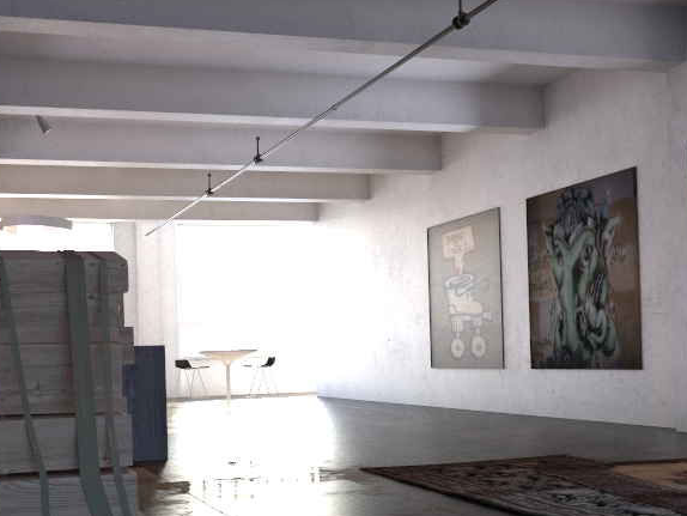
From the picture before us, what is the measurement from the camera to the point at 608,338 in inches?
458

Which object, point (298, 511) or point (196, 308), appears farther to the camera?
point (196, 308)

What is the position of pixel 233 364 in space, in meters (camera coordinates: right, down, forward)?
(-2.42, 2.35, 23.21)

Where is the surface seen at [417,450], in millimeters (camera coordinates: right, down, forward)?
(626, 1633, 8900)

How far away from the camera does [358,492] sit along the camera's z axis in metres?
6.32

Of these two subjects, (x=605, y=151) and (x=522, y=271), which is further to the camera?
(x=522, y=271)

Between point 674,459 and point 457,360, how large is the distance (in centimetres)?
757

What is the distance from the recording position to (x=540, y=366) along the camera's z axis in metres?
13.0

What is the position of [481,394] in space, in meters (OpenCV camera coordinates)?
(1.89, 1.87, 14.43)

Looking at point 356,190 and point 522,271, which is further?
point 356,190

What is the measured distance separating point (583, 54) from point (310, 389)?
15.0 m

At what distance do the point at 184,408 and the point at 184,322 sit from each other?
18.9ft

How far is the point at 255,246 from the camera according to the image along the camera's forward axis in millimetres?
23761

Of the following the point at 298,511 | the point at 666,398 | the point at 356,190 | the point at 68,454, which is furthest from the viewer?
the point at 356,190

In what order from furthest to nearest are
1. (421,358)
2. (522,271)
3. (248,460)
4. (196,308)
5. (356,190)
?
(196,308) > (356,190) > (421,358) > (522,271) > (248,460)

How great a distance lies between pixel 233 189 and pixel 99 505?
1436cm

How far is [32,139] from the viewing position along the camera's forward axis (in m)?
13.8

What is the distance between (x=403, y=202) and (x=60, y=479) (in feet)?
45.4

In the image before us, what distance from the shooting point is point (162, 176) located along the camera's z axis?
56.5 feet

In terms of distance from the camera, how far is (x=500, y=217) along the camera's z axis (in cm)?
1399

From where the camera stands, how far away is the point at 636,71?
1129 centimetres

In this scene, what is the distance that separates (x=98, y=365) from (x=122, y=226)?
62.9ft

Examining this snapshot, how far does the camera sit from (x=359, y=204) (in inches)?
744
